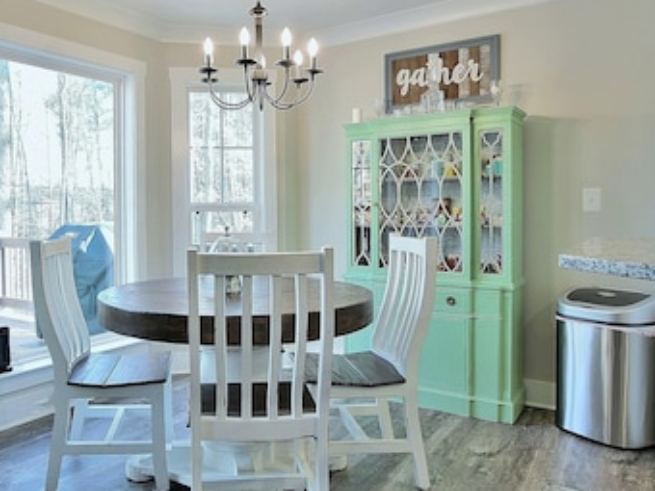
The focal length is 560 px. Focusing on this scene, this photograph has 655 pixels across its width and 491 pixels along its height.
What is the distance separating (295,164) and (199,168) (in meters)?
0.72

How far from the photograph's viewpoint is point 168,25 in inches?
139

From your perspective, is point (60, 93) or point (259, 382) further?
point (60, 93)

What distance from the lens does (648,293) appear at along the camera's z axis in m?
3.19

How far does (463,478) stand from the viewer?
255cm

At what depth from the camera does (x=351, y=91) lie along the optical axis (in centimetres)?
390

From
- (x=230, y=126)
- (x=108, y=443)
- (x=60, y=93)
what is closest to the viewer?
(x=108, y=443)

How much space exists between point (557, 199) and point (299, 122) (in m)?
1.71

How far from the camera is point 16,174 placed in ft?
9.37

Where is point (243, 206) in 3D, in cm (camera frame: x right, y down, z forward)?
(-61, -28, 393)

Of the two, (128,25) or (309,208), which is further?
(309,208)

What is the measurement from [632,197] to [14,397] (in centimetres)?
340

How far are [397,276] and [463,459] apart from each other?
2.83 ft

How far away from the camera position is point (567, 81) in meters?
3.35

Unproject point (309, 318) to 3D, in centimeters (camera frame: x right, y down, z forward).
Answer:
(-7, 23, 186)

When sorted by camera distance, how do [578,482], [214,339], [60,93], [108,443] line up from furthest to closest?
1. [60,93]
2. [578,482]
3. [108,443]
4. [214,339]

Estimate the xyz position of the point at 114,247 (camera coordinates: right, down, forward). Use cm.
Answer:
(-137, 1, 343)

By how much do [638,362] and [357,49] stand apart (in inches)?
94.9

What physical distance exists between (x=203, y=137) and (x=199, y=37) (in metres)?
0.68

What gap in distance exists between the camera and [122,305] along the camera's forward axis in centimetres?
204

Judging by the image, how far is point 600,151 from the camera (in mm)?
3310

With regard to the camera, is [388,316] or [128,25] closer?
[388,316]

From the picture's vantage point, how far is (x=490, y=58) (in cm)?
349
